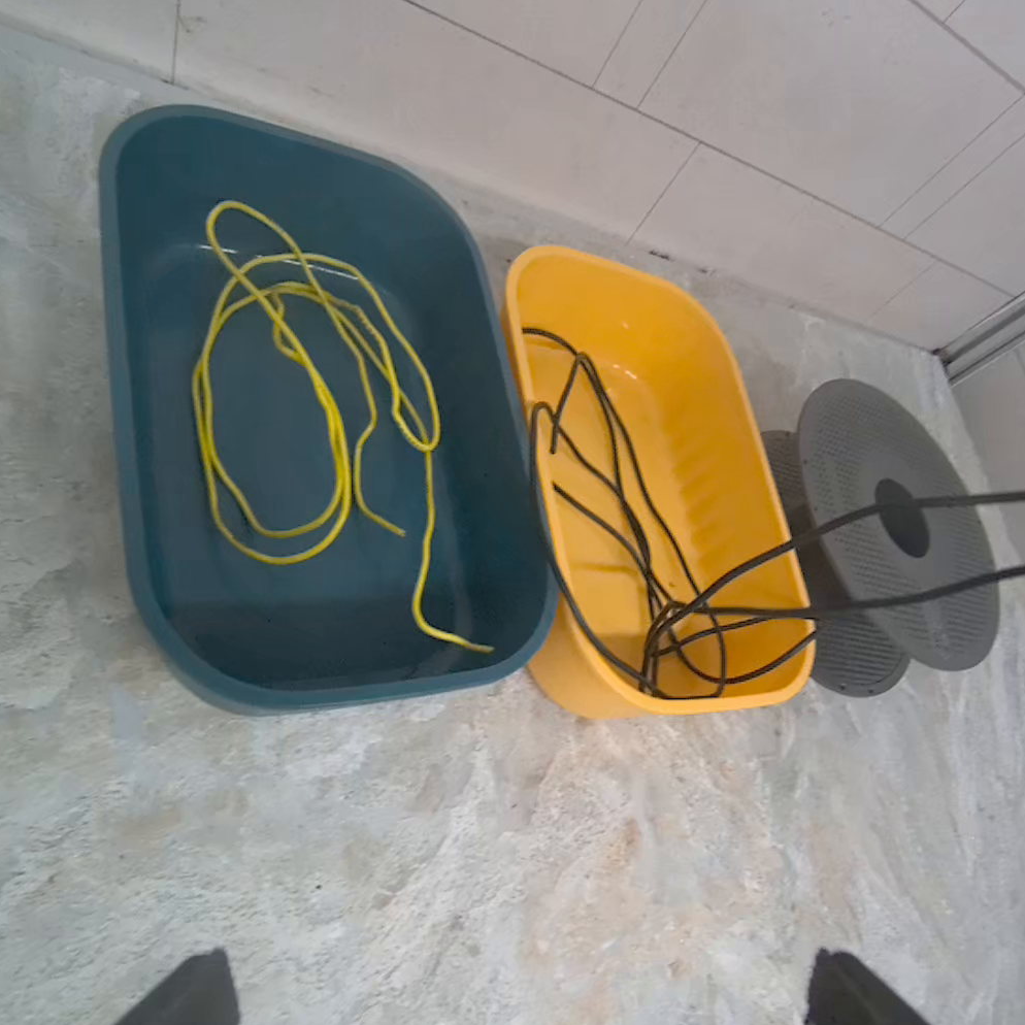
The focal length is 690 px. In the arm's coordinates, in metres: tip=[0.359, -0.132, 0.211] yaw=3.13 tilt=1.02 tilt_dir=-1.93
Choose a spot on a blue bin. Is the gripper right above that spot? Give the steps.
Blue bin: at (275, 635)
Going straight down, the gripper lands at: (242, 976)
Error right in the picture ≈ -0.007 m, after correcting for the viewing angle (in raw pixels, the point is right of the landing spot)
Error up in the picture ≈ 0.121 m
Picture right, in the arm's axes = (cos(yaw), sin(yaw)) = (cos(3.13), sin(3.13)) = (-1.000, 0.012)
Picture up, in the arm's axes = (-sin(yaw), cos(yaw)) = (-0.012, -1.000)
Move = error right · picture right + error up · picture up = -0.007 · (-1.000, 0.012) + 0.121 · (-0.012, -1.000) = (0.006, -0.121) m
New position = tip + move = (0.359, -0.132) + (0.006, -0.121) = (0.365, -0.253) m
Length of the move = √(0.006² + (-0.121)²) = 0.121 m
Lined up (within 0.02 m)? 0.121 ≥ 0.02, so no
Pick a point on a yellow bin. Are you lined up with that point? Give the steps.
Yellow bin: at (619, 312)
Going straight down, the gripper lands at: (242, 976)
Error right in the picture ≈ 0.163 m
Error up in the picture ≈ 0.347 m
Picture right, in the arm's axes = (cos(yaw), sin(yaw)) = (cos(3.13), sin(3.13)) = (-1.000, 0.012)
Picture up, in the arm's axes = (-sin(yaw), cos(yaw)) = (-0.012, -1.000)
Move = error right · picture right + error up · picture up = 0.163 · (-1.000, 0.012) + 0.347 · (-0.012, -1.000) = (-0.167, -0.345) m
New position = tip + move = (0.359, -0.132) + (-0.167, -0.345) = (0.192, -0.477) m
Length of the move = √((-0.167)² + (-0.345)²) = 0.383 m
Lined up (within 0.02 m)? 0.383 ≥ 0.02, so no
